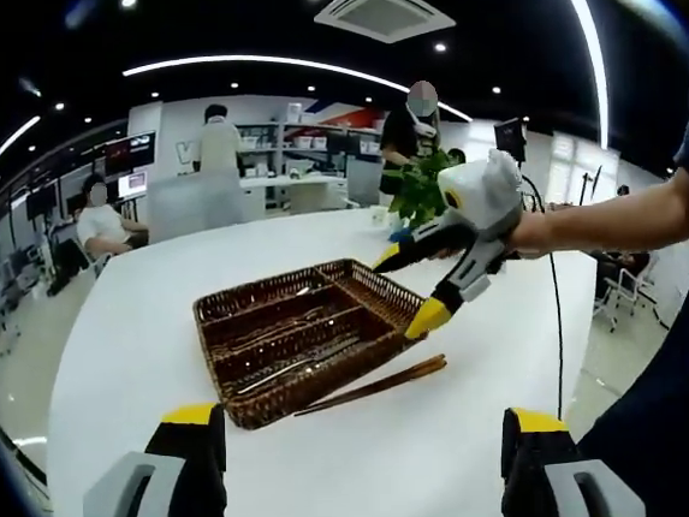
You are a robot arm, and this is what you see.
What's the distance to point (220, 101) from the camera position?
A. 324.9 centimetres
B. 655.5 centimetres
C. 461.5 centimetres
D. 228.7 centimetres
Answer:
A.
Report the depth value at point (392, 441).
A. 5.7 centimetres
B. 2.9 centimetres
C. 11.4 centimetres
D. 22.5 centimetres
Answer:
D.
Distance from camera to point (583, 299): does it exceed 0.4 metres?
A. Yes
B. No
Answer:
A.
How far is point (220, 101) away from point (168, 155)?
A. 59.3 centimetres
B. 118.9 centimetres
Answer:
B.
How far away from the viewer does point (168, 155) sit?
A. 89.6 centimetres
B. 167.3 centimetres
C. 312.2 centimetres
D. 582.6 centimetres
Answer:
C.
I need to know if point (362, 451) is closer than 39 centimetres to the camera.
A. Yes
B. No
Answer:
A.
